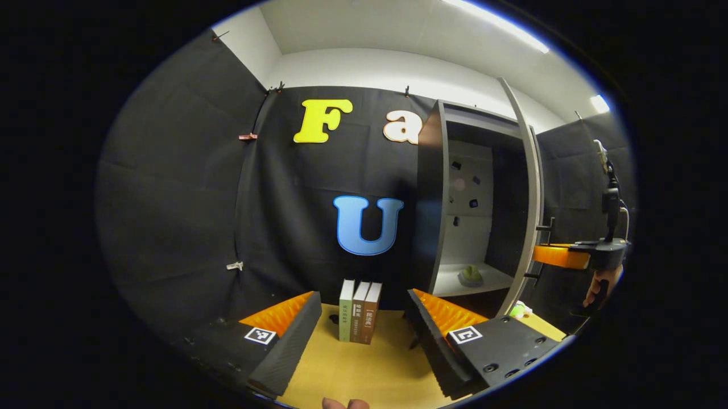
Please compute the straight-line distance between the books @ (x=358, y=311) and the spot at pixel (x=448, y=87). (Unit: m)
1.471
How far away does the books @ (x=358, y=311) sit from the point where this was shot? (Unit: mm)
498
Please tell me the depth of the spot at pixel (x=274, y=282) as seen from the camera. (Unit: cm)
79.4
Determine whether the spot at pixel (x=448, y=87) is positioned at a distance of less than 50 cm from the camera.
no
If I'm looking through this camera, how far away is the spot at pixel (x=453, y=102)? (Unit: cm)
41.1
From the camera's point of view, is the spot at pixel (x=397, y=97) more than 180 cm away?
no
